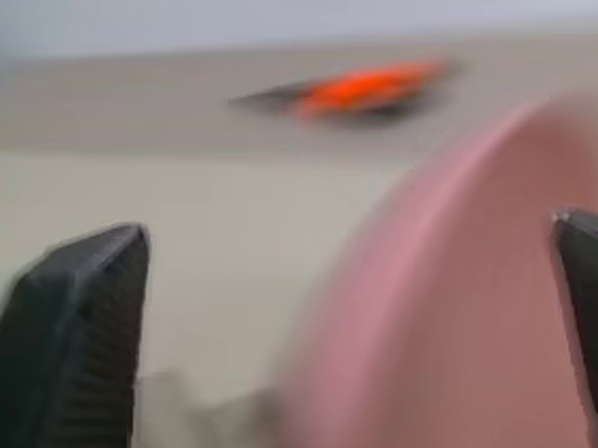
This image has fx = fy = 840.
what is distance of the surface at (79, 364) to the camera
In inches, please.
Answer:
2.8 in
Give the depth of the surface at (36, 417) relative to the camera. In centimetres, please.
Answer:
6.3 cm
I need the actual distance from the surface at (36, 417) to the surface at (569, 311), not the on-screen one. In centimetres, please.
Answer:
5.0 cm
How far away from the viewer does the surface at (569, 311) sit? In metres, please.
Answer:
0.081 m
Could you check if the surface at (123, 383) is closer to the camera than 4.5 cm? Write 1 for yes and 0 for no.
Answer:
0
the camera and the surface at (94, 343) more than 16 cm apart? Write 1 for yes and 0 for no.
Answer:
0
